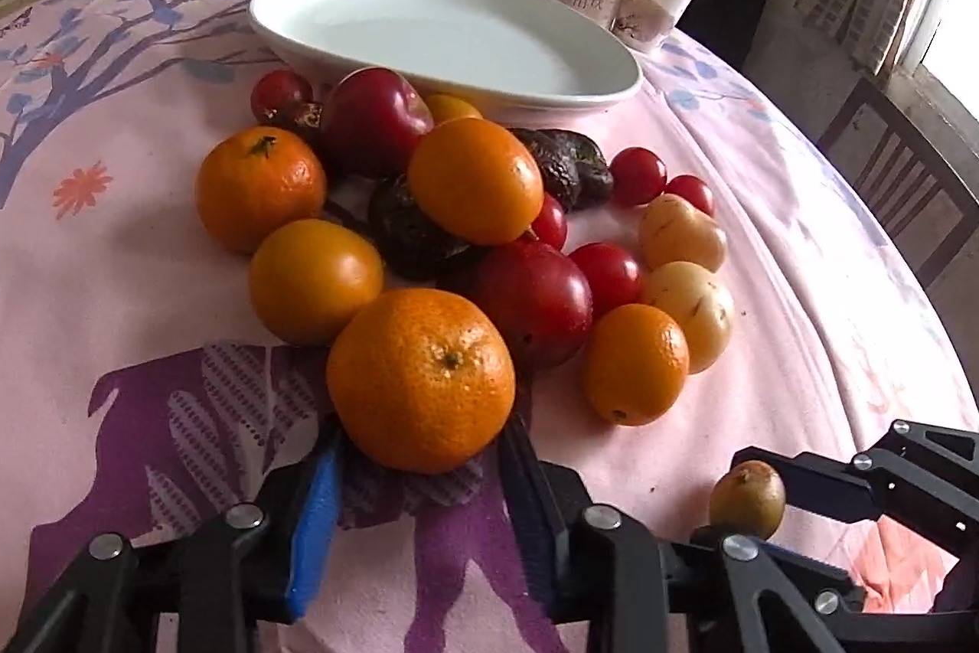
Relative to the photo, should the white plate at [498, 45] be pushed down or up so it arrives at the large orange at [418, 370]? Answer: down
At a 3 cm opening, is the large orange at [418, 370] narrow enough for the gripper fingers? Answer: No
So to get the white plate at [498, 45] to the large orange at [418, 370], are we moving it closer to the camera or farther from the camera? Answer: closer
